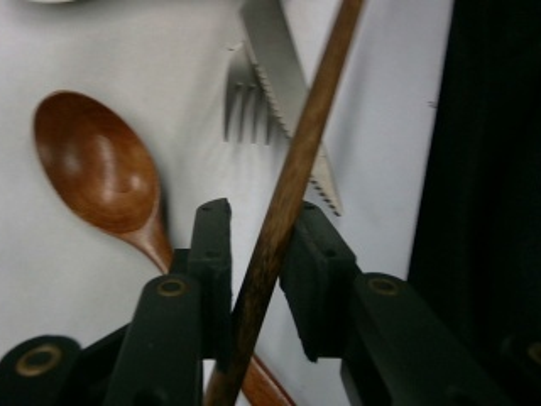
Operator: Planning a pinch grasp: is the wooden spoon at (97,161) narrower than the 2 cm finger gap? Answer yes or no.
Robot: no
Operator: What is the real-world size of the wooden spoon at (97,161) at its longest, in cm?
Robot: I'd put the wooden spoon at (97,161) at 7 cm.
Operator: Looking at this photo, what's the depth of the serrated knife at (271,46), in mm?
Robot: I'd say 157 mm.
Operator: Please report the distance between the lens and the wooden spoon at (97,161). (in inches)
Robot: The wooden spoon at (97,161) sits about 6 in away.
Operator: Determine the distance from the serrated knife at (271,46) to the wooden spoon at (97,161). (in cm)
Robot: Straight line: 9 cm.
